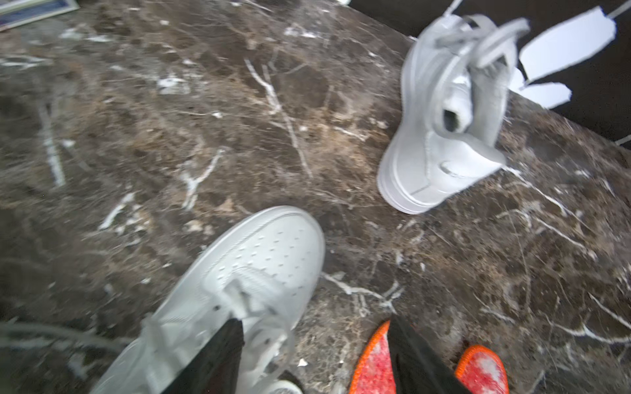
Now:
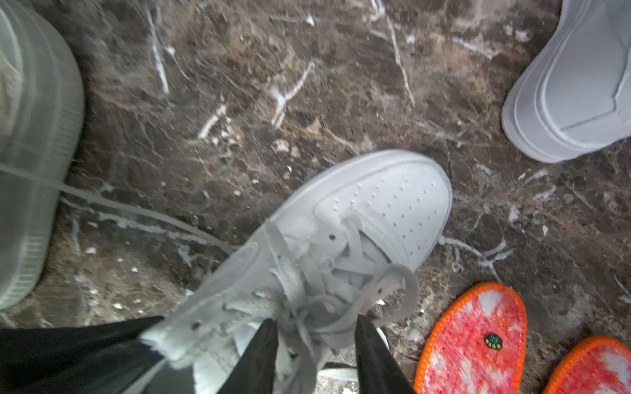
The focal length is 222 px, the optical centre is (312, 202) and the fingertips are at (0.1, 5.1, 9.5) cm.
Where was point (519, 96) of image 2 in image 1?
[383, 169]
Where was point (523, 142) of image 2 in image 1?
[393, 202]
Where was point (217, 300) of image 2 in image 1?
out of view
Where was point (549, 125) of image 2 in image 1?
[403, 191]
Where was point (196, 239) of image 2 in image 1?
[92, 344]
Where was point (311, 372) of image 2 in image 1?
out of view
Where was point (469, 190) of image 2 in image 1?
[364, 243]
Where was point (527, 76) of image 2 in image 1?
[387, 154]
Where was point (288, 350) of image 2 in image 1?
out of view
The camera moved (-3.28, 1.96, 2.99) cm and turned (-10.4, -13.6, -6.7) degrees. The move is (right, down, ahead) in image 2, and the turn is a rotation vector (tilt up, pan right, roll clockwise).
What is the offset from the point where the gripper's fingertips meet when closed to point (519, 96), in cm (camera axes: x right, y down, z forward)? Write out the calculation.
In image 1: (383, 169)
Lens distortion: small
Corrected for the turn = (383, 169) rotated by (10.4, 13.6, 6.7) degrees = (459, 133)
Disparity in x = 459 − 519 = -60 px
Pixels from centre = 459 − 312 = 147 px
Depth = (focal length × move right − pixels from centre × move ahead) ÷ disparity = (222 × (-3.28) − 147 × 2.99) ÷ (-60) = (-728.16 − 439.53) ÷ (-60) = -1167.69 ÷ (-60) = 19.5 cm
Right of the camera ≈ 18.3 cm
Down from the camera ≈ -8.8 cm
From the fingertips = (right, down, depth) − fingertips = (18.3, -8.8, 19.5) − (0.1, 5.1, 9.5) = (18.2, -13.9, 10.0) cm
Would the fingertips close on that exact spot? no
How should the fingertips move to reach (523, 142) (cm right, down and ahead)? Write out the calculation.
In image 1: (393, 202)
Lens distortion: small
Corrected for the turn = (393, 202) rotated by (10.4, 13.6, 6.7) degrees = (463, 173)
Disparity in x = 463 − 523 = -60 px
Pixels from centre = 463 − 312 = 151 px
Depth = (focal length × move right − pixels from centre × move ahead) ÷ disparity = (222 × (-3.28) − 151 × 2.99) ÷ (-60) = (-728.16 − 451.49) ÷ (-60) = -1179.65 ÷ (-60) = 19.7 cm
Right of the camera ≈ 18.9 cm
Down from the camera ≈ -5.0 cm
From the fingertips = (right, down, depth) − fingertips = (18.9, -5.0, 19.7) − (0.1, 5.1, 9.5) = (18.8, -10.1, 10.2) cm
Would the fingertips close on that exact spot? no
